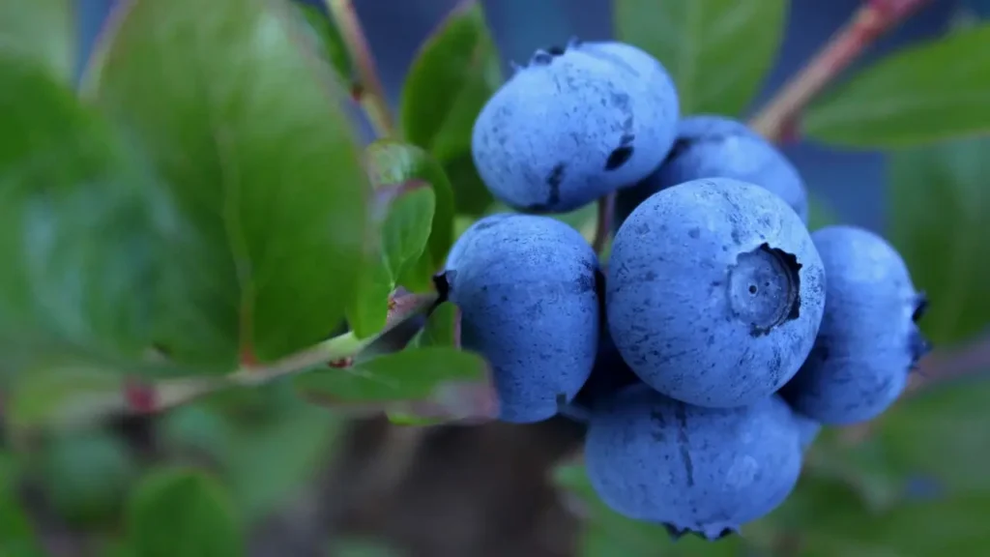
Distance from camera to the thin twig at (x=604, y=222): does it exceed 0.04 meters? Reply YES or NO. YES
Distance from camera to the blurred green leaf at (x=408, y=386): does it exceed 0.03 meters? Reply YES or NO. YES
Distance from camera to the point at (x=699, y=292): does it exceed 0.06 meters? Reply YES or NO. YES
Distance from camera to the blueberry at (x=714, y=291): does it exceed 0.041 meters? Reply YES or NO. YES
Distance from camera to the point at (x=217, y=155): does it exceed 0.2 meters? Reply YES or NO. NO
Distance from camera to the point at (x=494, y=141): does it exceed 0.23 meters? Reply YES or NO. NO
